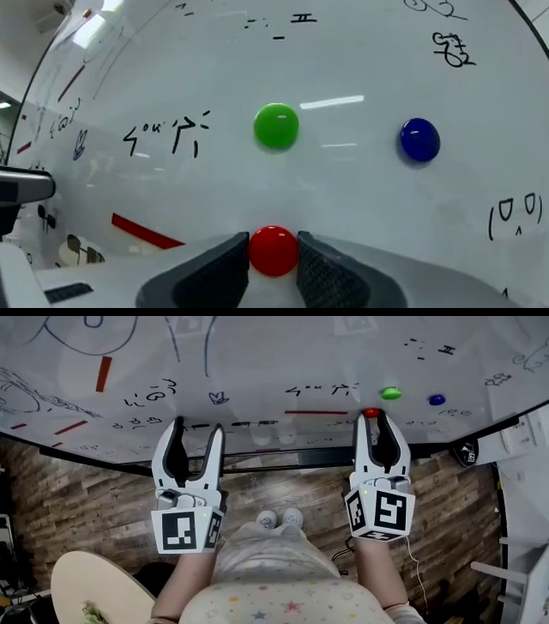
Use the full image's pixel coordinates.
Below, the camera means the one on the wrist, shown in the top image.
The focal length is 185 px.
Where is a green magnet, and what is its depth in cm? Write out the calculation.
Pixel: (277, 126)
Endpoints: (276, 103), (276, 148)
Size in pixels = 148 - 103 = 45 px
Actual size: about 3.0 cm
Distance = focal length * actual size / size in pixels = 185 * 3.0 / 45 = 12.3 cm
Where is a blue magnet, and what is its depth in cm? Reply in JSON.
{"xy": [419, 140], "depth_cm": 10.1}
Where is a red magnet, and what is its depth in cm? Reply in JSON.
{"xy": [274, 249], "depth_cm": 10.5}
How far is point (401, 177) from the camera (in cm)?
10.3
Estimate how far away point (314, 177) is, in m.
0.112
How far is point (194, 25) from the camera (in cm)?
17.3
